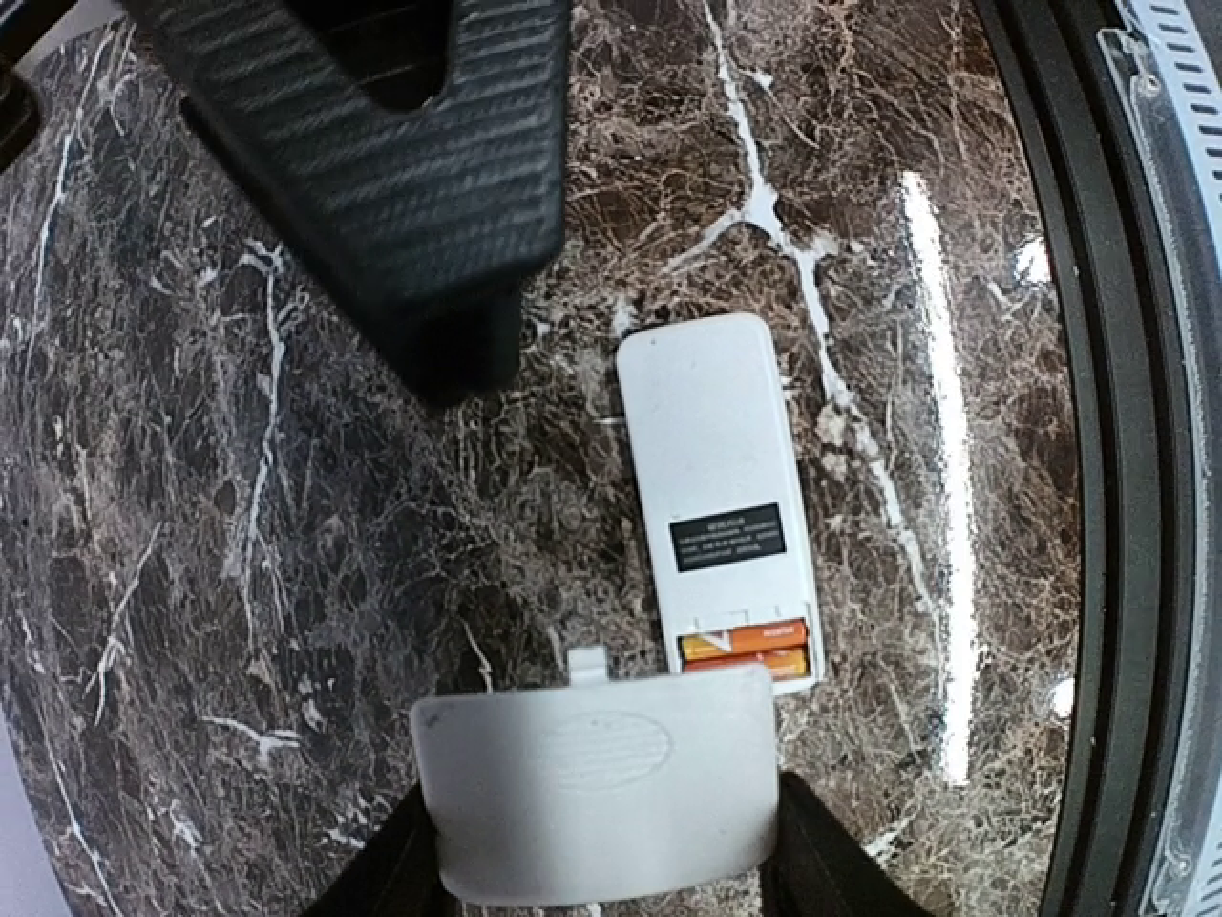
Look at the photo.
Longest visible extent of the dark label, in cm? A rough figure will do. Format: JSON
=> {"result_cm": 4}
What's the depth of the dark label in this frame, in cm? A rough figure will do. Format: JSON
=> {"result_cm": 21}
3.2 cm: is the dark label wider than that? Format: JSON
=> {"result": false}
